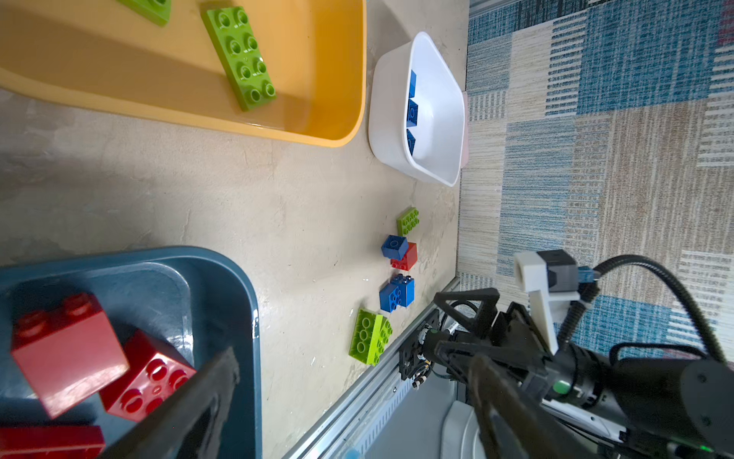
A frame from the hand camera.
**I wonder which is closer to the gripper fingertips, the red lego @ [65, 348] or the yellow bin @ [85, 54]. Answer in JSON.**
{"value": "red lego"}

